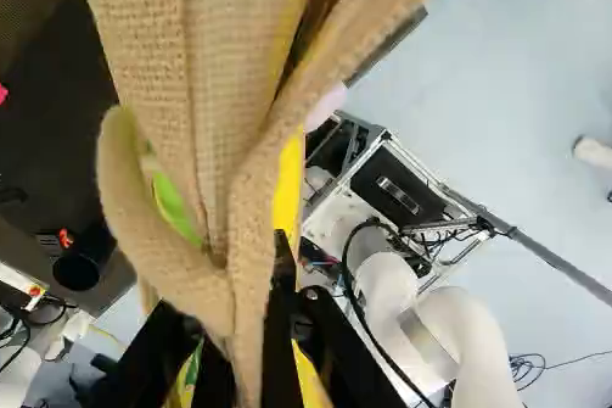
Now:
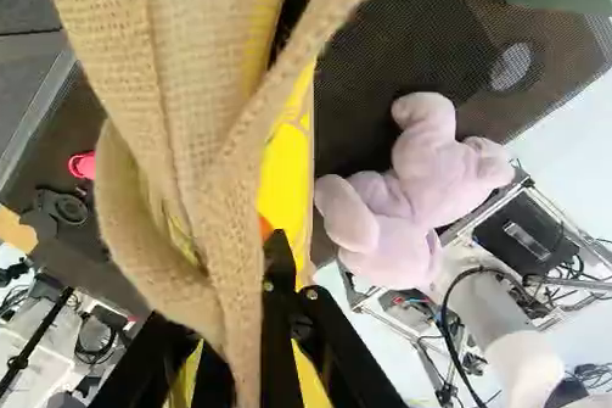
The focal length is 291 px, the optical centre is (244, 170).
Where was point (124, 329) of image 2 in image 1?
[27, 310]
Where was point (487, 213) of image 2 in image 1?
[358, 164]
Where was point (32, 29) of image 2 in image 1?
out of view
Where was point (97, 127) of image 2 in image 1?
out of view
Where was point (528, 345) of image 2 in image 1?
[389, 263]
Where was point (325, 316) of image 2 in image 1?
on the gripper
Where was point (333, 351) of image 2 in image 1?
on the gripper
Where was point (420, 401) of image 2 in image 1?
hidden
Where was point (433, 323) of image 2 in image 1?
[337, 287]
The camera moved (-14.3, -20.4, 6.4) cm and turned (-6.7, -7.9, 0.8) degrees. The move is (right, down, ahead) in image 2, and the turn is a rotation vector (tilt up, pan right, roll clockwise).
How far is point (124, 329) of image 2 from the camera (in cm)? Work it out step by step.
Match in image 1: (27, 310)
Lens distortion: small
With the camera's turn undone = (27, 310) rotated by (6.7, 7.9, -0.8) degrees = (93, 263)
Disparity in y = 263 − 329 = -66 px
Pixels from centre = 263 − 170 = 93 px
Depth = (focal length × move down − pixels from centre × move ahead) / disparity = (291 × (-20.4) − 93 × 6.4) / (-66) = (-5936.4 − 595.2) / (-66) = -6531.6 / (-66) = 99.0 cm
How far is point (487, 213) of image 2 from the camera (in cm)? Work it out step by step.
Match in image 1: (358, 164)
Lens distortion: small
With the camera's turn undone = (358, 164) rotated by (6.7, 7.9, -0.8) degrees = (408, 126)
Disparity in y = 126 − 213 = -87 px
Pixels from centre = 126 − 170 = -44 px
Depth = (focal length × move down − pixels from centre × move ahead) / disparity = (291 × (-20.4) − (-44) × 6.4) / (-87) = (-5936.4 − (-281.6)) / (-87) = -5654.8 / (-87) = 65.0 cm
